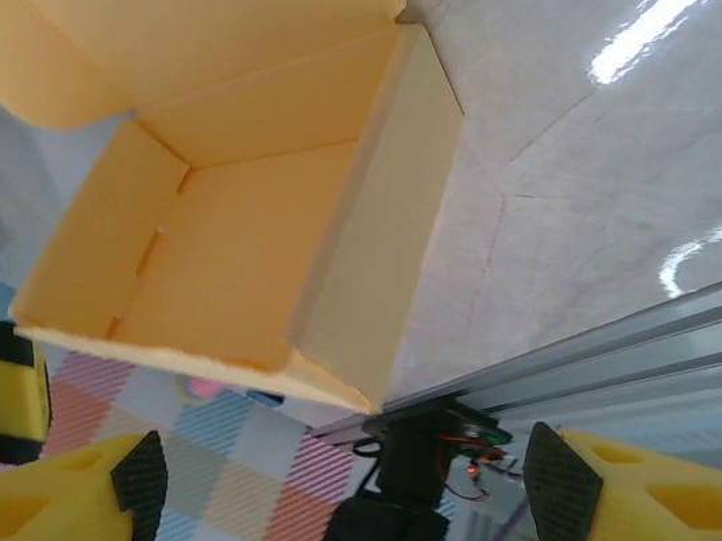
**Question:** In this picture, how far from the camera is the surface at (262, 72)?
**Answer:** It's 19.0 cm away.

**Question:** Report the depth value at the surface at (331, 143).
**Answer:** It's about 21.0 cm away.

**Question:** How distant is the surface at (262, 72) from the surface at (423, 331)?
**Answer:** Around 19.7 cm, point to point.

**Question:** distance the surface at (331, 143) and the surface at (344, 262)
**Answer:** 9.9 cm or so.

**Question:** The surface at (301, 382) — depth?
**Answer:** That's 11.8 cm.

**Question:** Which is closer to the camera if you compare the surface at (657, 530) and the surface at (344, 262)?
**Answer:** Looks like the surface at (657, 530).

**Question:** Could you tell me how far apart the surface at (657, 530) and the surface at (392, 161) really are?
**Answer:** 10.1 cm or so.

